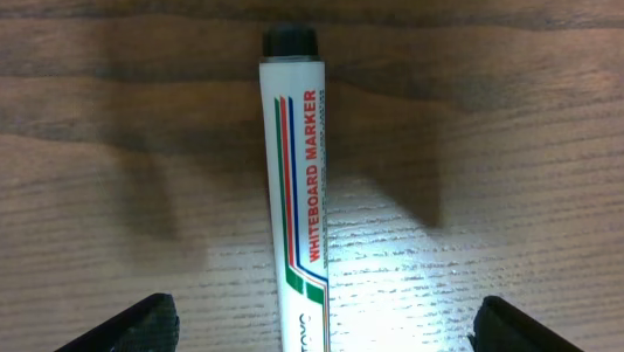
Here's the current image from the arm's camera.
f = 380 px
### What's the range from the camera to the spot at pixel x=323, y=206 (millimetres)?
Depth: 98 millimetres.

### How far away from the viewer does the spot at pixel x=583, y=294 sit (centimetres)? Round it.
It's about 12 centimetres away.

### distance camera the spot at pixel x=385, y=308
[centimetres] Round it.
Around 12 centimetres.

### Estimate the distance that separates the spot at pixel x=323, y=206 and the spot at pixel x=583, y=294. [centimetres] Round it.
9 centimetres

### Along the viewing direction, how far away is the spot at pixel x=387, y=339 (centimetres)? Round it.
12 centimetres, roughly.

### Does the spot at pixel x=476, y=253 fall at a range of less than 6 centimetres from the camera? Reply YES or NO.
NO

